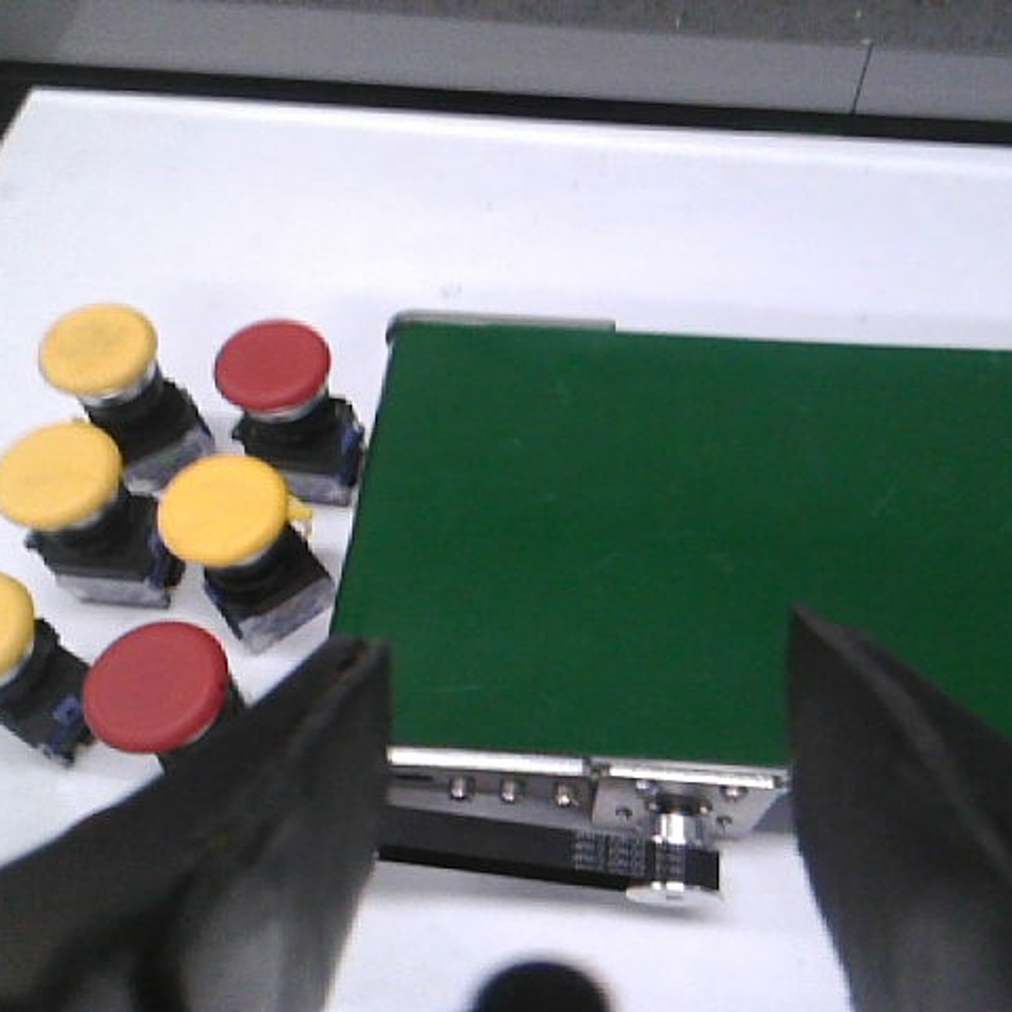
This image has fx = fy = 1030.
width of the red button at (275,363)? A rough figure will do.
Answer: 4 cm.
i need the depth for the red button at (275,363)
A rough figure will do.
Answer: 34 cm.
